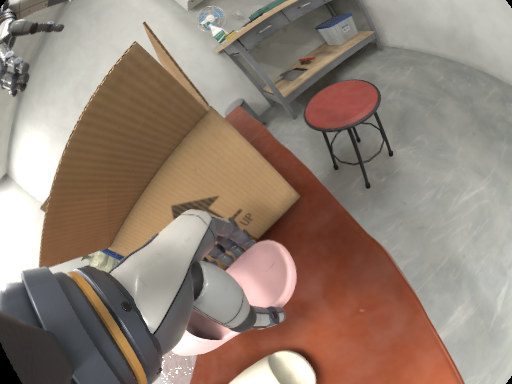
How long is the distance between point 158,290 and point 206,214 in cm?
7.6

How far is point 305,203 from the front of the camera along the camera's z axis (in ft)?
1.11

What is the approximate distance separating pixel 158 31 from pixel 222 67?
788mm

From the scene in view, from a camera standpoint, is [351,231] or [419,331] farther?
[351,231]

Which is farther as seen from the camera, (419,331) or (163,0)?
(163,0)

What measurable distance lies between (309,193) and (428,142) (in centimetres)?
97.9

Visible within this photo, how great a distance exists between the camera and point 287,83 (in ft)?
5.07

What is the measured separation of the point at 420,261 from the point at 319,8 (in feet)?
8.43

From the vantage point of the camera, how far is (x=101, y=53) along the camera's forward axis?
106.9 centimetres

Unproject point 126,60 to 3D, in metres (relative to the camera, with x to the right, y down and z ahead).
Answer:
(-0.082, -0.084, 0.080)

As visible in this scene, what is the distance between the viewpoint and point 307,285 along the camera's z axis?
0.26 m

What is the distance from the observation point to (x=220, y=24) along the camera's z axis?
52.45 inches

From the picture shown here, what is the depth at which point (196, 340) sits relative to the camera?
14.8cm

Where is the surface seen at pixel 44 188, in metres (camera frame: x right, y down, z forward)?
(-3.048, -0.050, 1.500)

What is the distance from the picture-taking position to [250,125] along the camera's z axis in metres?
0.65

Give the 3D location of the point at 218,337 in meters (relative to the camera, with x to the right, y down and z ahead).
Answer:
(-0.042, 0.163, 0.167)

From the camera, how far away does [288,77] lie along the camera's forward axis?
1.49 metres

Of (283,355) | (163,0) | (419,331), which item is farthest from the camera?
(163,0)

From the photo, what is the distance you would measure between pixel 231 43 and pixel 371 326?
5.192 ft

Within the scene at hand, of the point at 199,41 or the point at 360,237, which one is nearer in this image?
the point at 360,237

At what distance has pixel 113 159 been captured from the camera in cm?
13.8

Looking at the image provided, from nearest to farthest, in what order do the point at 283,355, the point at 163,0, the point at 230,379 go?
1. the point at 283,355
2. the point at 230,379
3. the point at 163,0

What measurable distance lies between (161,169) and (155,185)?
0.02 meters
